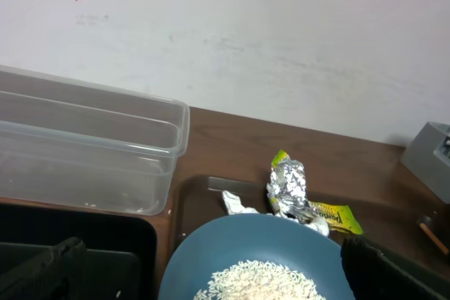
The along-axis distance from the fingertips to the foil wrapper located at (288, 195) works out to 229 mm.
Measured sideways from the fingers, the position of the foil wrapper located at (288, 195) is 97 mm to the right.
